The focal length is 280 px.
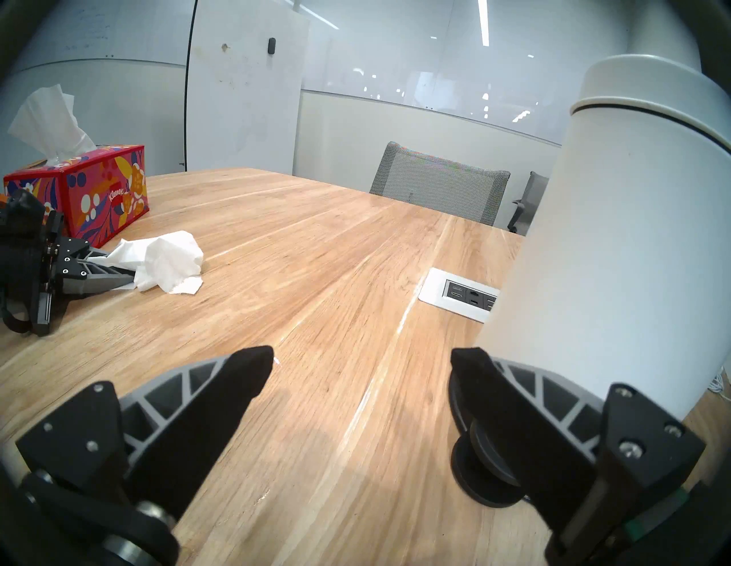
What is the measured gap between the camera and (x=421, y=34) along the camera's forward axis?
2035mm

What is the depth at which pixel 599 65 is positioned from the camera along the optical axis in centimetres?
11.3

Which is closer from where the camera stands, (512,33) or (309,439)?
(309,439)

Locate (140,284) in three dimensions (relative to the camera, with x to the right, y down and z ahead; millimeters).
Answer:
(-236, 9, 268)

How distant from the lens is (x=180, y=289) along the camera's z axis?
0.947 feet

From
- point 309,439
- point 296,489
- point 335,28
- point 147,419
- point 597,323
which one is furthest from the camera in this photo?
point 335,28

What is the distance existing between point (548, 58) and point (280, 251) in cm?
264.8

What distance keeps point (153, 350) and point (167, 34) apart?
7.493 feet

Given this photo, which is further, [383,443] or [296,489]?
[383,443]

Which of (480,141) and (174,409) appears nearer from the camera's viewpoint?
(174,409)

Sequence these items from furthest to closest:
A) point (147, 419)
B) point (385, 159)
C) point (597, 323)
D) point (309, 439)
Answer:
1. point (385, 159)
2. point (309, 439)
3. point (597, 323)
4. point (147, 419)

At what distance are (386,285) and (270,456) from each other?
0.263m

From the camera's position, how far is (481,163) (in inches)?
88.66

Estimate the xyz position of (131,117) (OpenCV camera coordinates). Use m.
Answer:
(-1.459, -1.013, 1.456)

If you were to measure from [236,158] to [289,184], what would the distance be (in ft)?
5.349

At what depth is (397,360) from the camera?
0.260m

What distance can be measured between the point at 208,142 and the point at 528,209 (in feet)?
7.941

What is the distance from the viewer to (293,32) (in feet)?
6.654

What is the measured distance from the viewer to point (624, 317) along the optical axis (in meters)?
0.107

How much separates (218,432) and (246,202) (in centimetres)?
60.9

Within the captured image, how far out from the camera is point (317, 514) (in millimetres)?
137

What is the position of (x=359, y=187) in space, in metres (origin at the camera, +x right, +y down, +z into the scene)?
(-0.025, -0.899, 2.759)

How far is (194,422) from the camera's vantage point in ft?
0.208
